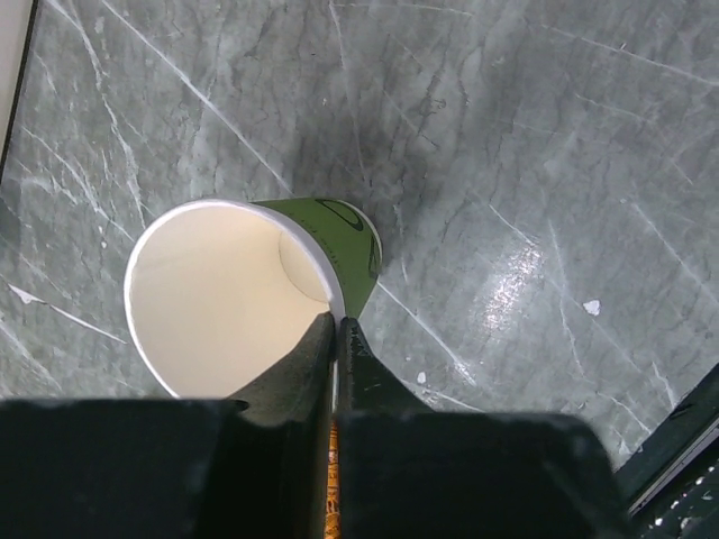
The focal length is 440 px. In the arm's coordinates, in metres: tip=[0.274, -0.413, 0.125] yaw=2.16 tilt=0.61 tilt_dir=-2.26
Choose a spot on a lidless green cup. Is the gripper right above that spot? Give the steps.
Lidless green cup: at (230, 280)
Spot straight below the gripper: (362, 289)
Offset right in the image: about -0.061 m
Offset up in the image: about -0.001 m
Image right, in the arm's axes = (cos(yaw), sin(yaw)) = (cos(2.16), sin(2.16)) = (-0.556, 0.831)
Image up, in the arm's axes = (-sin(yaw), cos(yaw)) = (-0.831, -0.556)
Move = offset right * image right + offset up * image up = -0.061 * (-0.556, 0.831) + (-0.001) * (-0.831, -0.556) = (0.035, -0.050) m
Target = tip + move = (0.274, -0.413) + (0.035, -0.050) = (0.309, -0.463) m
Length of the move = sqrt(0.035^2 + (-0.050)^2) = 0.061 m
Lined up (within 0.02 m)? 0.061 >= 0.02, so no
